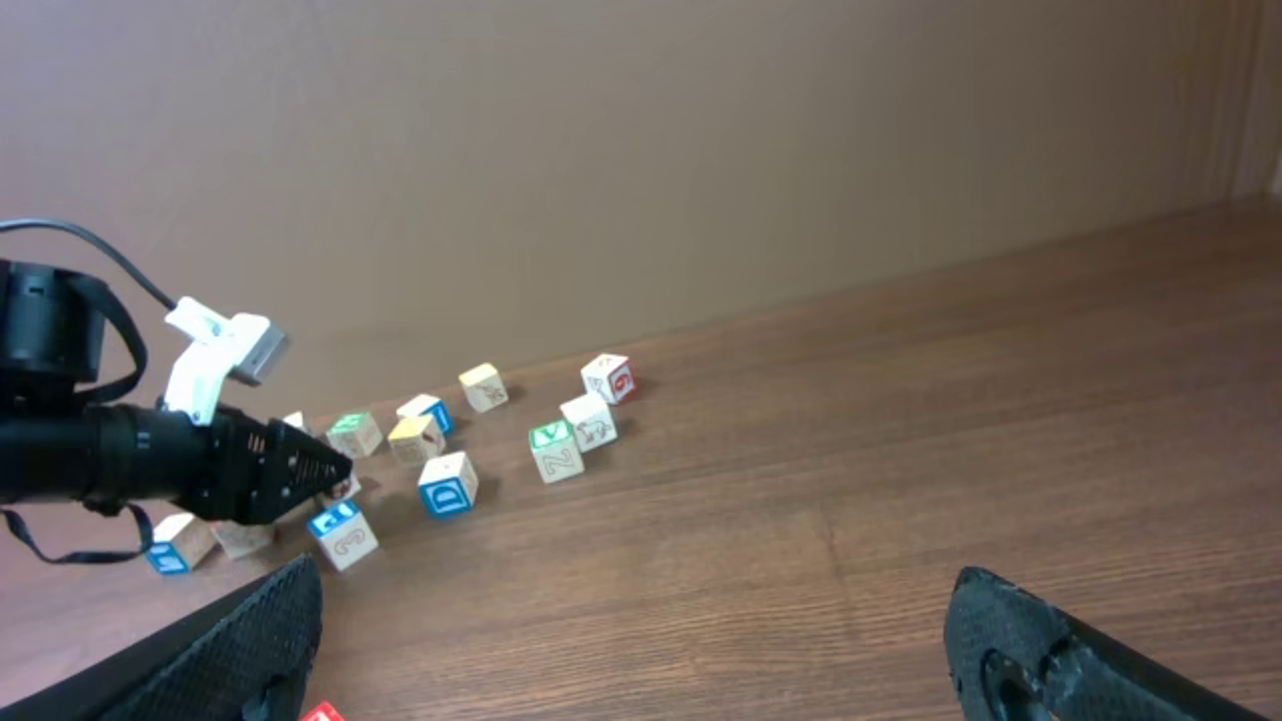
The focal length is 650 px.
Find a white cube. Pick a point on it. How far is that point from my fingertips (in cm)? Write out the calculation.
Where the fingertips would meet: pixel (633, 597), depth ≈ 9.5 cm
White cube: pixel (341, 527), depth ≈ 42.3 cm
Forward = object depth − fingertip depth = 42.3 − 9.5 = 32.8 cm
Right of the fingertips ≈ -19.1 cm
Down from the fingertips ≈ 7.5 cm
Straight-line distance = √(forward² + right² + down²) = √(32.8² + (-19.1)² + 7.5²) = 38.7 cm
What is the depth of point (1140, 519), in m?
0.304
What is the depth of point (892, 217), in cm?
58.9
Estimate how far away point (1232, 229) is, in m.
0.531
